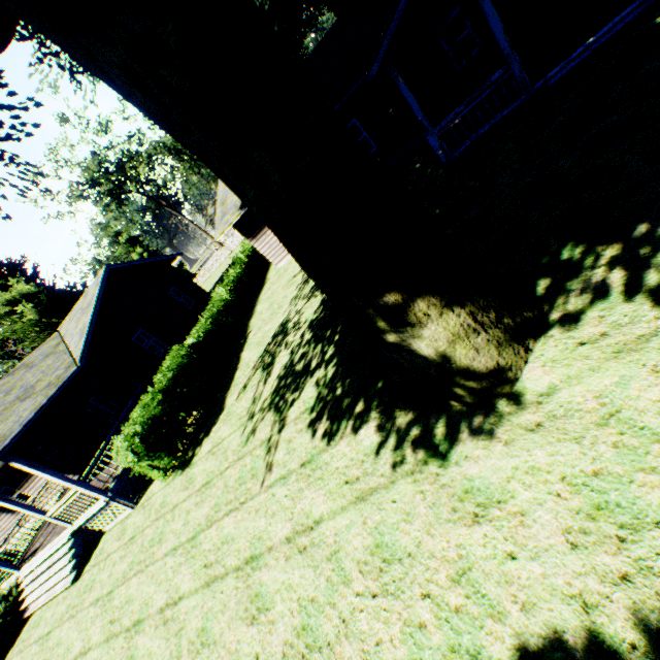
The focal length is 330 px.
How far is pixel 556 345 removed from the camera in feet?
14.4

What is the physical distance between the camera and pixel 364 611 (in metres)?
4.07

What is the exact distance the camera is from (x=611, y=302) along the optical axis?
423cm

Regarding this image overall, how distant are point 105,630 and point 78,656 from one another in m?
1.14

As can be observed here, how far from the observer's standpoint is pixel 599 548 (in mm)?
2955

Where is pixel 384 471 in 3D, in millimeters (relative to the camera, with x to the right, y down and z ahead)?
(843, 2209, 5141)

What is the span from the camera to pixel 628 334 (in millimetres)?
3852

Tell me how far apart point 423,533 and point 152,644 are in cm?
653

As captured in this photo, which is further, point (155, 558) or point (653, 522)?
point (155, 558)

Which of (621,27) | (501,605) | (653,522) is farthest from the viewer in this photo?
(621,27)

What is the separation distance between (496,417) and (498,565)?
168cm

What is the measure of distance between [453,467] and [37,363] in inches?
742

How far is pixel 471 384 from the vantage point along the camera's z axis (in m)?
4.35

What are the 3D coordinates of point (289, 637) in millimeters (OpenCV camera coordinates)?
(-565, 4267, 4574)

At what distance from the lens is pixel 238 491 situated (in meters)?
7.78

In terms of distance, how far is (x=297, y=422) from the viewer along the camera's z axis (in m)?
7.79

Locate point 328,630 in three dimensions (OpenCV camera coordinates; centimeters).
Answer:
(-2, 386, 424)

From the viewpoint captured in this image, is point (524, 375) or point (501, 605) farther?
point (524, 375)

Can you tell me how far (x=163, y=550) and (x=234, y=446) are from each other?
305cm

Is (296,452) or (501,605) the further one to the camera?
(296,452)

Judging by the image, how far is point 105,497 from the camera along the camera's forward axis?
11.4 m

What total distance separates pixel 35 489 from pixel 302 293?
789 inches

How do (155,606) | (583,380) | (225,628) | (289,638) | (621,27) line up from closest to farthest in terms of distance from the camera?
(583,380) → (289,638) → (225,628) → (155,606) → (621,27)
